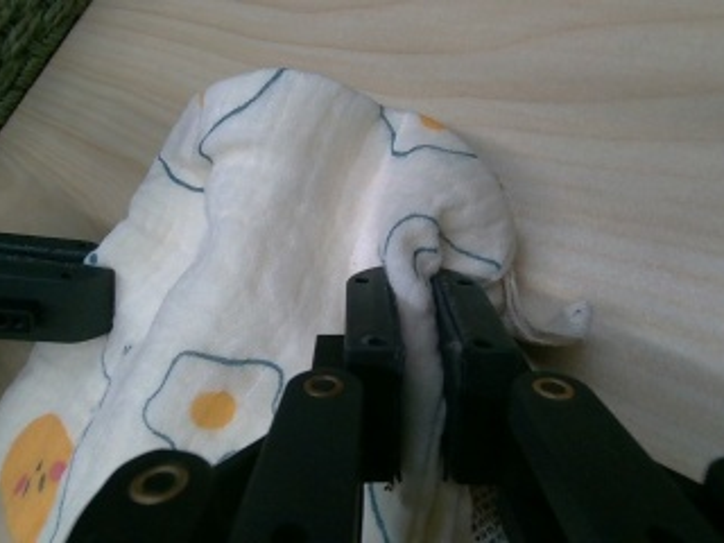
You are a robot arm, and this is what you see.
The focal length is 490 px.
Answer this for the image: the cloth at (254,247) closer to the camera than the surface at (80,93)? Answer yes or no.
Yes.
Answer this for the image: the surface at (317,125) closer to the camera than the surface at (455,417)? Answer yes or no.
No.
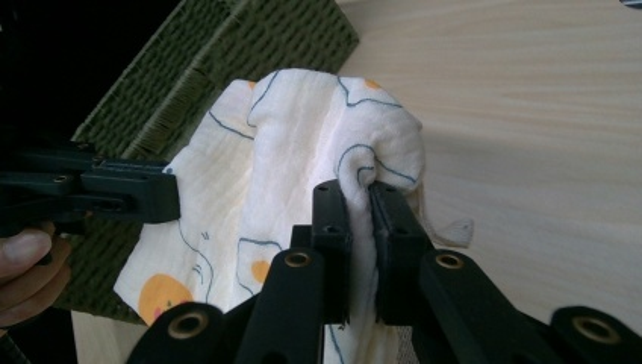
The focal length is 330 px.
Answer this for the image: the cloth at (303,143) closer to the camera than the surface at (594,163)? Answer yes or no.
Yes.
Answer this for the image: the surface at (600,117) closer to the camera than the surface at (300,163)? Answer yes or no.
No.
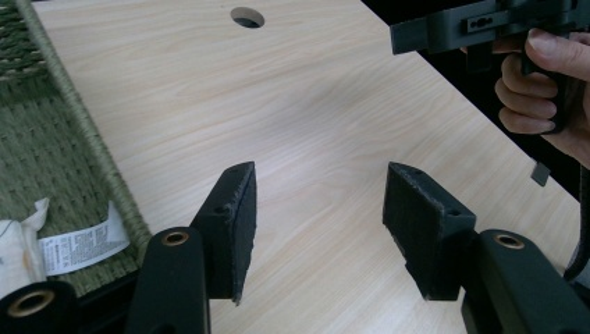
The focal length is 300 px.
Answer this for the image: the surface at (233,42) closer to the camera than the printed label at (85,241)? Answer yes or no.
No.
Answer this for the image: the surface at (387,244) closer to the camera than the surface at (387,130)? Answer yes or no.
Yes.
